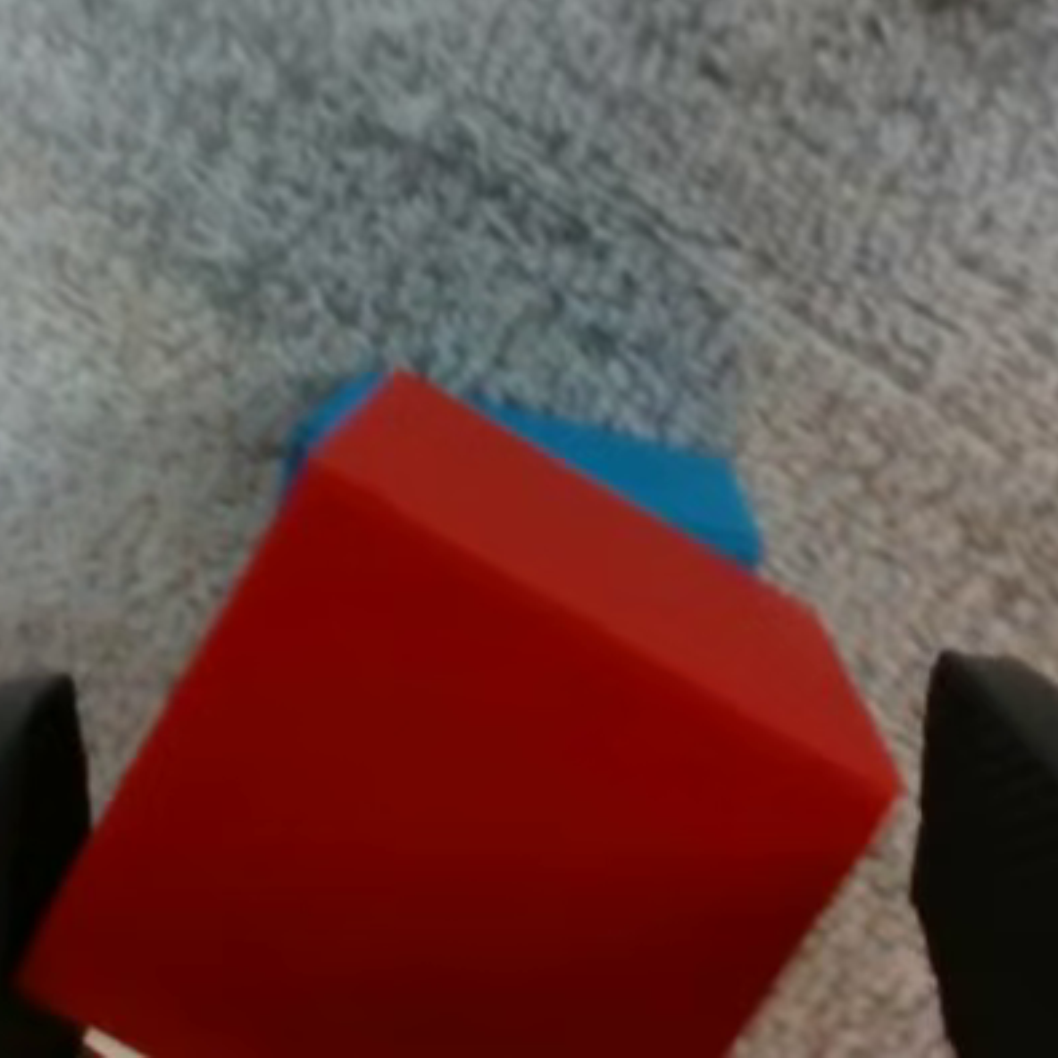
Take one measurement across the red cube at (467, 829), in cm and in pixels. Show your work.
Physical size ≈ 4.0 cm
Opposite edges: (192, 668), (758, 1000)
Apparent size = √((758 − 192)² + (1000 − 668)²) = 656 px
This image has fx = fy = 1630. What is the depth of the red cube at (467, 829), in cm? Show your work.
Depth = focal length × physical size ÷ apparent size = 1630 × 4.0 ÷ 656 = 9.9 cm
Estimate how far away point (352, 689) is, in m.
0.098
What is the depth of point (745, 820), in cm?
9.7
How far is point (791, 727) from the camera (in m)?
0.097
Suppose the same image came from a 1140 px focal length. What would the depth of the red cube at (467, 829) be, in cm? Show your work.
Depth = focal length × physical size ÷ apparent size = 1140 × 4.0 ÷ 656 = 7.0 cm
